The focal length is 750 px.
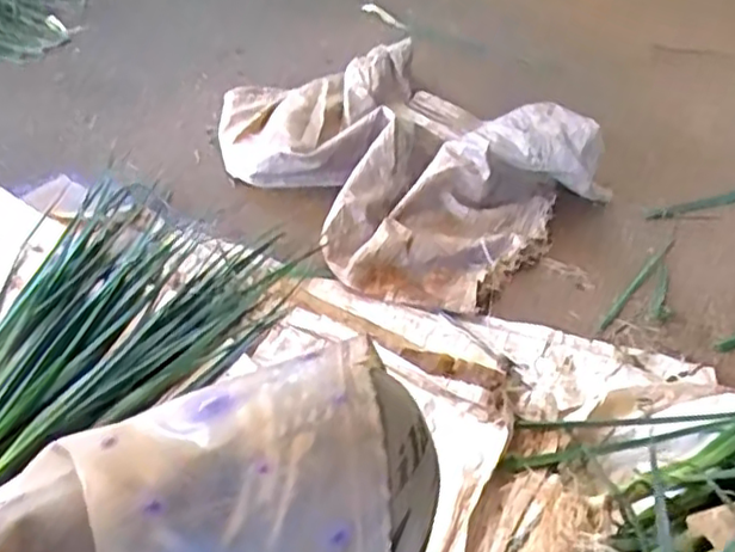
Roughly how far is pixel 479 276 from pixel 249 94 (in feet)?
1.77

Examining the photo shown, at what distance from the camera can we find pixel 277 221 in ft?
3.54

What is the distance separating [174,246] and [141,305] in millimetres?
124

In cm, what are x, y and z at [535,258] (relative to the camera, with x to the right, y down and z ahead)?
(22.5, -2.3, 99.8)

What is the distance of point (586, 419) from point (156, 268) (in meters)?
0.57

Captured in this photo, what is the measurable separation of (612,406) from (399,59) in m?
0.68

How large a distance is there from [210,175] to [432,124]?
1.171 feet

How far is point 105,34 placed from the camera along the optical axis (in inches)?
64.46

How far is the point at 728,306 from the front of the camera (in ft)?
3.20

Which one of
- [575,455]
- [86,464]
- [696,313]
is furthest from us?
[696,313]

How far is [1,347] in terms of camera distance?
888mm

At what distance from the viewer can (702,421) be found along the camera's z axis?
78.2cm

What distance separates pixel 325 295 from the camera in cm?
100.2

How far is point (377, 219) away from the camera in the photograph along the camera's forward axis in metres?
1.04

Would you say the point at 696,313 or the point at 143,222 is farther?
the point at 143,222

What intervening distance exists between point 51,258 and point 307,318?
0.35 metres

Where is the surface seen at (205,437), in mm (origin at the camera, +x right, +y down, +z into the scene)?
(-71, 71, 328)

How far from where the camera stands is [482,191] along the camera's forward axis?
1045 millimetres

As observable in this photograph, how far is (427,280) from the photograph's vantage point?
99.2 centimetres

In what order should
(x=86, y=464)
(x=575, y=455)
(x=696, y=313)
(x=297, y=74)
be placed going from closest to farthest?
1. (x=86, y=464)
2. (x=575, y=455)
3. (x=696, y=313)
4. (x=297, y=74)

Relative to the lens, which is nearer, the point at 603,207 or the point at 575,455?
the point at 575,455

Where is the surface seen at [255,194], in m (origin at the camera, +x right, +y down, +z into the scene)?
(-0.170, -0.125, 1.141)

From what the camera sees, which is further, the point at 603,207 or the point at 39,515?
the point at 603,207
